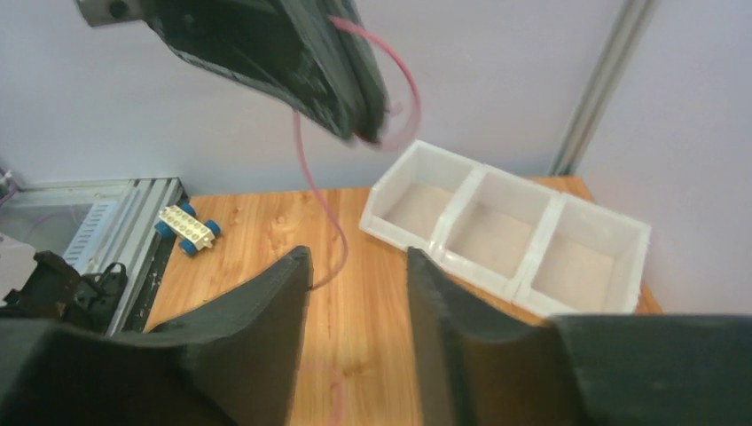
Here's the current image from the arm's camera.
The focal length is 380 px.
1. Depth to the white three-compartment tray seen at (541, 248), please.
49.1 centimeters
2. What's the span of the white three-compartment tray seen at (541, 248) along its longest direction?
36.4 centimeters
